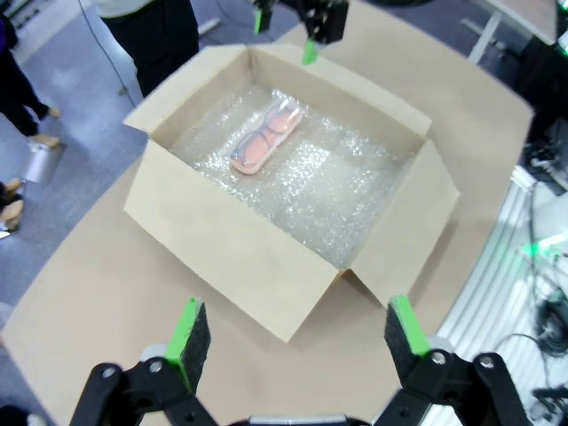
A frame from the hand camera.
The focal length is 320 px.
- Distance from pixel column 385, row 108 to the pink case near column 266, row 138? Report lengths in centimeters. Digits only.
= 21
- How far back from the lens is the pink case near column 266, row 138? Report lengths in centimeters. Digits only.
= 55
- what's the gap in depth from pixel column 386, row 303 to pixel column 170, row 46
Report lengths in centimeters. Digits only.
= 52
